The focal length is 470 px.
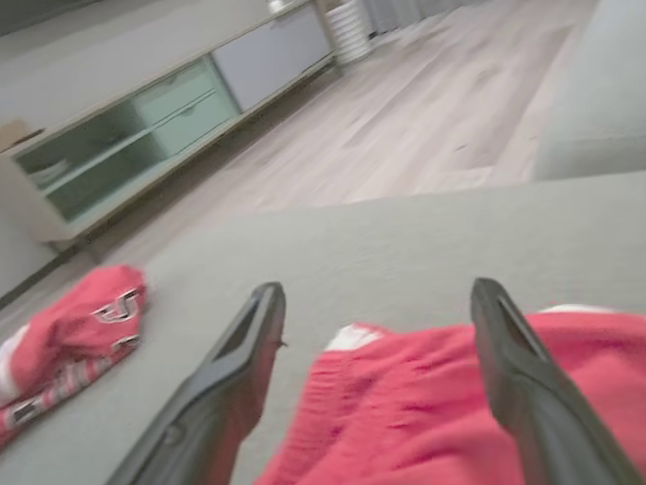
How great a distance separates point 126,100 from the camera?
79.46 inches

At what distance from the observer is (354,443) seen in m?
0.16

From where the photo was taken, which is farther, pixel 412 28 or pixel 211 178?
pixel 412 28

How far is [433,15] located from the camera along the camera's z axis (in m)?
3.56

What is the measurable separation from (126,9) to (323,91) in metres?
1.09

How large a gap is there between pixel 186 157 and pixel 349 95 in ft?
2.96

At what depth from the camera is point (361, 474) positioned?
0.15 m

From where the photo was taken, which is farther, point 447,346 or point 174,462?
point 447,346

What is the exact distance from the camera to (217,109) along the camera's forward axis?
232.8 cm

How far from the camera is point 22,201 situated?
71.94 inches

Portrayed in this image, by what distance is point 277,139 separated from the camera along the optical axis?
2.37 metres

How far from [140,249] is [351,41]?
2115 mm

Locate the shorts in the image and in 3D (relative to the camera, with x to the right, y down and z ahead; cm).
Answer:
(390, 446), at (2.3, 6.9, 15.2)

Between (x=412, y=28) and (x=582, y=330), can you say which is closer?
(x=582, y=330)

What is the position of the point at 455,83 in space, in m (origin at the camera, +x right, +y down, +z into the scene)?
(0.553, -0.664, 1.919)

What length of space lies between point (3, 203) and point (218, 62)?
1098mm

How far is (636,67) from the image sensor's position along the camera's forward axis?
1.542 feet

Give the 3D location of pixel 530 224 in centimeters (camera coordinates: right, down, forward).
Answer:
(13.4, -1.2, 28.9)
